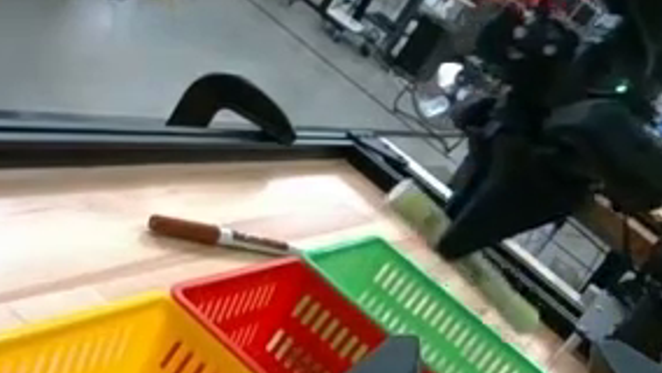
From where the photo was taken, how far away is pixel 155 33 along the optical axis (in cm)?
385.0

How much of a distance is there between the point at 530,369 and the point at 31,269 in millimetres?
293

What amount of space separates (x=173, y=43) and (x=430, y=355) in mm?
3560

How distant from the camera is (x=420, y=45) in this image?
4536 mm

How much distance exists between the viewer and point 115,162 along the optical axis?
1.731ft

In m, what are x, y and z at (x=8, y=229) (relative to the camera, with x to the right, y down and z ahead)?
(-0.160, 0.023, 0.408)

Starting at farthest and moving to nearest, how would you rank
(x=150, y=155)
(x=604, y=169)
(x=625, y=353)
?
(x=150, y=155) > (x=604, y=169) > (x=625, y=353)

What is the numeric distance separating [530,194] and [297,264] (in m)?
0.132

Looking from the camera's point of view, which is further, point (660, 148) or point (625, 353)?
point (660, 148)

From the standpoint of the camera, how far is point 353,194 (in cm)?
74.5

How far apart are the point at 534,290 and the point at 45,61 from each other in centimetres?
248.9

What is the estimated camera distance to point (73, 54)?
3.065 meters

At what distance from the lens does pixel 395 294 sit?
50.8cm

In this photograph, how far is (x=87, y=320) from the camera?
0.934ft

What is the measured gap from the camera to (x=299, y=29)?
498.3 centimetres

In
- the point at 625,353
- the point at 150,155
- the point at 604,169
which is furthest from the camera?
the point at 150,155

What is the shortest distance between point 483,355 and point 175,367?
0.236 meters

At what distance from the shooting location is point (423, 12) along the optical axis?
4.469 metres

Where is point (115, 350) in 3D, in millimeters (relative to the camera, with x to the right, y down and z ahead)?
(-82, 64, 305)

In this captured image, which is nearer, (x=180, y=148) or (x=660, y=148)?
(x=660, y=148)

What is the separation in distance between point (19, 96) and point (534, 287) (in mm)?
2147

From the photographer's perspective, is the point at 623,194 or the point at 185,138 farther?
the point at 185,138

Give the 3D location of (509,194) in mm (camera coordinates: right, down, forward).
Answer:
(98, 4, 405)
